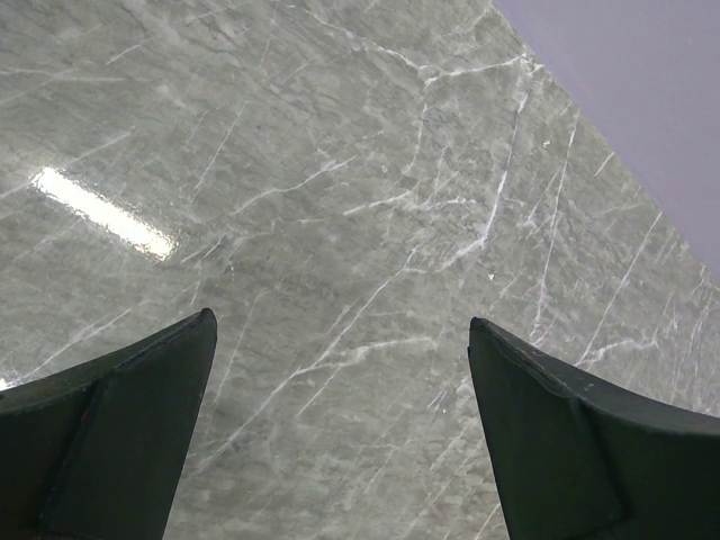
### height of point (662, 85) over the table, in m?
Measured up from the table, point (662, 85) is at 0.093 metres.

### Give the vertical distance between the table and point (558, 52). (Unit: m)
Point (558, 52) is 0.021 metres above the table.

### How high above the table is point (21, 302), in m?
Relative to the table, the height of point (21, 302) is 0.000 metres.

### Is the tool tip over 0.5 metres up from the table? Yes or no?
No.

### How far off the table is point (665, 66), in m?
Relative to the table, the height of point (665, 66) is 0.106 metres.

